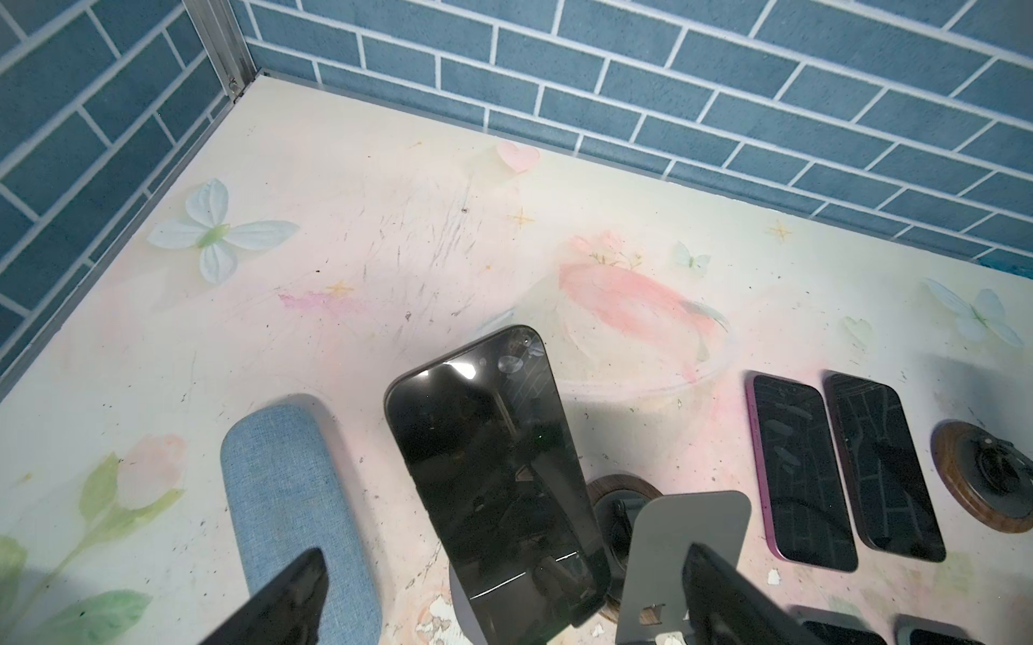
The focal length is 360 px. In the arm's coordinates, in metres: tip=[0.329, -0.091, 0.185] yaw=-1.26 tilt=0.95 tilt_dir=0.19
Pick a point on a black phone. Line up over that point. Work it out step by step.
Black phone: at (475, 408)
Spot straight below the gripper: (470, 559)
Offset right in the image ≈ -0.003 m
Offset up in the image ≈ 0.052 m
Image right, in the arm's axes = (cos(yaw), sin(yaw)) = (cos(-1.26), sin(-1.26)) = (0.306, -0.952)
Image up, in the arm's axes = (-sin(yaw), cos(yaw)) = (0.952, 0.306)
Move = offset right * image right + offset up * image up = -0.003 * (0.306, -0.952) + 0.052 * (0.952, 0.306) = (0.049, 0.019) m
New position = tip + move = (0.329, -0.091) + (0.049, 0.019) = (0.378, -0.072) m
Length of the move = sqrt(0.049^2 + 0.019^2) = 0.053 m
Already lined up (within 0.02 m)? 0.053 >= 0.02, so no
